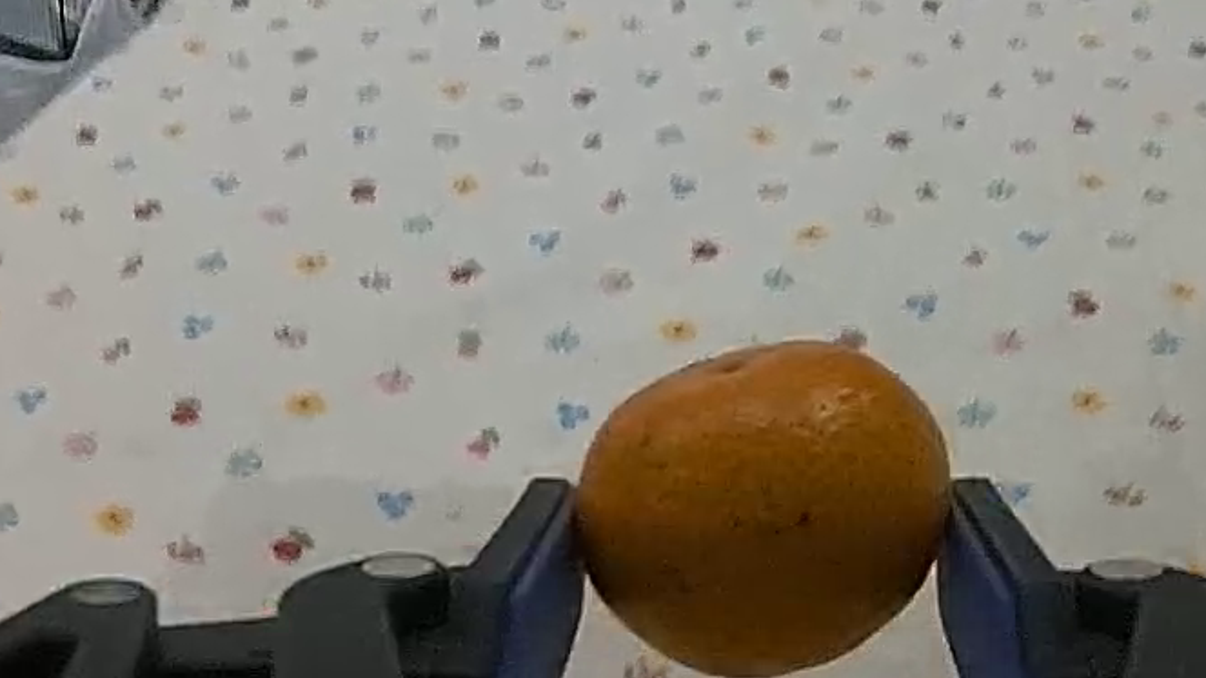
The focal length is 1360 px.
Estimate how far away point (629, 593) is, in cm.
13.8
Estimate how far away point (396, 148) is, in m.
0.353
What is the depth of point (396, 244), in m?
0.315
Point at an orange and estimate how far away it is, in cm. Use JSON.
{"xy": [758, 513], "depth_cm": 13.2}
